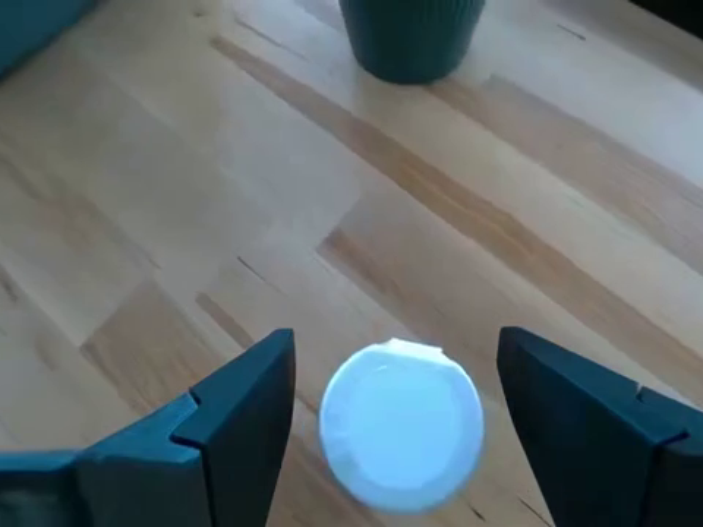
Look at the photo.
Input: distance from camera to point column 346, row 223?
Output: 19.3 centimetres
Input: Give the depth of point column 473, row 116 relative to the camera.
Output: 20.4 centimetres
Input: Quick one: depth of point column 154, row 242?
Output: 19.8 centimetres
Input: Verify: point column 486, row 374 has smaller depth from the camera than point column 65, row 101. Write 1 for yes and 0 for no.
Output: 1
